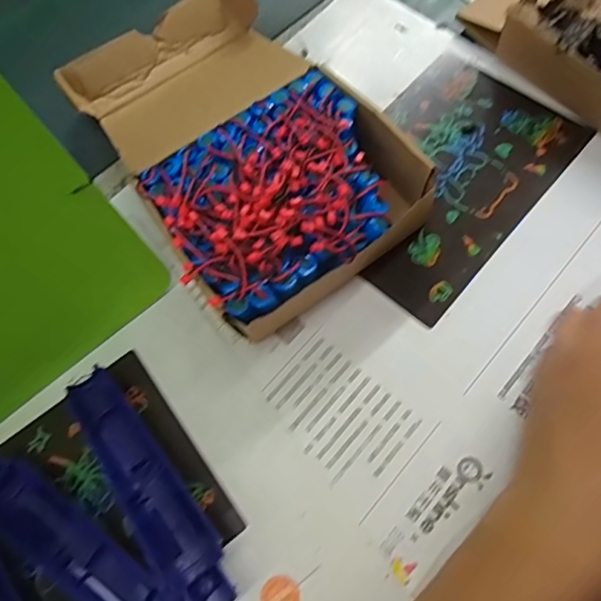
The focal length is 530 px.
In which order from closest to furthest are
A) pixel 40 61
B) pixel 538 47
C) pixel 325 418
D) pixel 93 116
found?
pixel 325 418
pixel 538 47
pixel 93 116
pixel 40 61

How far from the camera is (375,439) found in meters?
0.342

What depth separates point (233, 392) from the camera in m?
0.365

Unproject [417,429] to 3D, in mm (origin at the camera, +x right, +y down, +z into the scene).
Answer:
(75, 82, 340)

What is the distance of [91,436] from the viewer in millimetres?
348

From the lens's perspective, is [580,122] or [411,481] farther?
[580,122]

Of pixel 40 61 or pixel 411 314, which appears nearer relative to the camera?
pixel 411 314

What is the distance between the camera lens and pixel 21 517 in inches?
13.31

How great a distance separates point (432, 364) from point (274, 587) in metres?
0.166

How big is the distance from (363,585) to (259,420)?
11.5 centimetres

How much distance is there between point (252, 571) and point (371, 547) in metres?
0.072

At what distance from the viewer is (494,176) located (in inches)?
15.84

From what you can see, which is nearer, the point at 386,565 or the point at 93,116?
the point at 386,565

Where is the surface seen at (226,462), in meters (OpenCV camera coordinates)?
(-0.047, 0.104, 0.346)

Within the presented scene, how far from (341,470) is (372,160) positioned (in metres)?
0.222

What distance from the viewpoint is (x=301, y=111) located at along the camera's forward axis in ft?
1.217

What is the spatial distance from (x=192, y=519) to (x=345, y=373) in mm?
129

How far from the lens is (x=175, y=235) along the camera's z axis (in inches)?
13.48

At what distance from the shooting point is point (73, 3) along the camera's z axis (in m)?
0.543

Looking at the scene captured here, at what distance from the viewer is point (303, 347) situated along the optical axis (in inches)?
14.62

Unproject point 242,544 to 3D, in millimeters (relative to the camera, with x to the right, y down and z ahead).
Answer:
(-35, 147, 327)

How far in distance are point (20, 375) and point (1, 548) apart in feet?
1.170

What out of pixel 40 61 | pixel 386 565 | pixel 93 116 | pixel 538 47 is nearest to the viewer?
pixel 386 565
